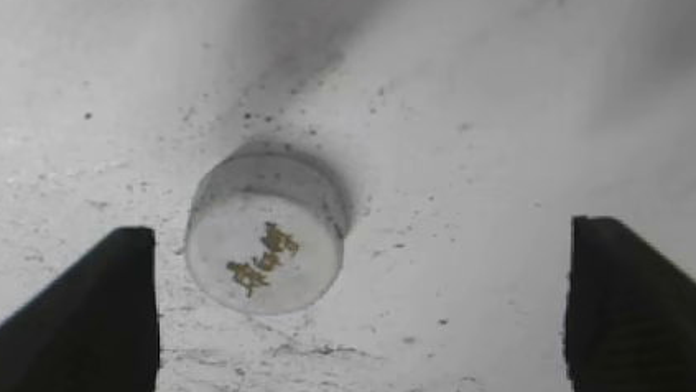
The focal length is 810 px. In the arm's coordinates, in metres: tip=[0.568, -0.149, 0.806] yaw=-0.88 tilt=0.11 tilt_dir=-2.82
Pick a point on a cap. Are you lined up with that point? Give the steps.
Cap: pixel (267, 233)
Where the gripper would land: (370, 167)
Gap right in the image ~ -0.017 m
Gap up in the image ~ -0.005 m
Image right, in the arm's axes = (cos(yaw), sin(yaw)) = (cos(-0.88), sin(-0.88)) = (0.637, -0.771)
Image up, in the arm's axes = (-sin(yaw), cos(yaw)) = (0.771, 0.637)
Move = gap right * image right + gap up * image up = -0.017 * (0.637, -0.771) + (-0.005) * (0.771, 0.637) = (-0.015, 0.010) m
New position = tip + move = (0.568, -0.149) + (-0.015, 0.010) = (0.553, -0.139) m
Length of the move = sqrt((-0.015)**2 + 0.010**2) = 0.018 m
Lined up (within 0.02 m)? 0.018 < 0.02, so yes
